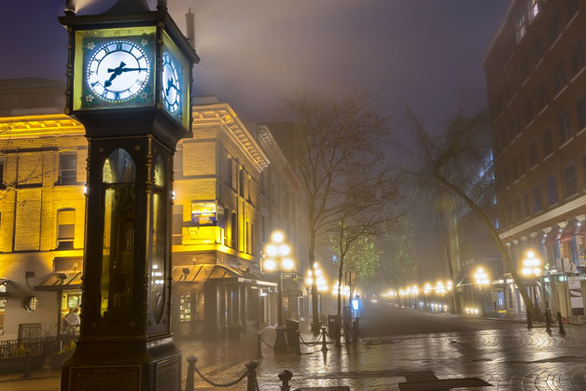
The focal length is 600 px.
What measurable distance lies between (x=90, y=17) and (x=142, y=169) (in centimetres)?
196

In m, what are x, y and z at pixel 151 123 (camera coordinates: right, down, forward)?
(-1.60, -0.81, 6.77)

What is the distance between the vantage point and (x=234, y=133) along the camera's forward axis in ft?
116

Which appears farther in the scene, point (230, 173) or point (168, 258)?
point (230, 173)

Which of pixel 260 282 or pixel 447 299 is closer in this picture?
pixel 260 282

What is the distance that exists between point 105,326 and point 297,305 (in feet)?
185

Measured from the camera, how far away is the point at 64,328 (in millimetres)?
28099

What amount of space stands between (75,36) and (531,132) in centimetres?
4342

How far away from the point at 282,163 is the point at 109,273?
1870 inches

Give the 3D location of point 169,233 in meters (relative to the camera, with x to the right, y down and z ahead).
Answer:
(-1.51, 0.46, 7.32)

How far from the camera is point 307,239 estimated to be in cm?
7215

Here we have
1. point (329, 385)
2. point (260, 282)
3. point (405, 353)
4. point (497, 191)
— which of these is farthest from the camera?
point (497, 191)

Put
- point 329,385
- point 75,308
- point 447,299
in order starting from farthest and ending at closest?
point 447,299 → point 75,308 → point 329,385

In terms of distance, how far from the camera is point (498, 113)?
53720 mm

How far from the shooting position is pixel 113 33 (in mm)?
7067

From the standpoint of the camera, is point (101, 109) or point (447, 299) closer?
point (101, 109)

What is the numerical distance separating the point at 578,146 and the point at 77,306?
29.8m

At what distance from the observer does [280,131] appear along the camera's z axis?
6236cm

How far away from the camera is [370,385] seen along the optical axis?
1274 cm

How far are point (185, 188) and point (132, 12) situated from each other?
2463cm

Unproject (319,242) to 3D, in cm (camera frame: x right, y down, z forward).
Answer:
(340, 598, 7756)

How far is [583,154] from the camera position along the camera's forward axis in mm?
35994

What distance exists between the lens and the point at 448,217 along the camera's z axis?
62651 mm
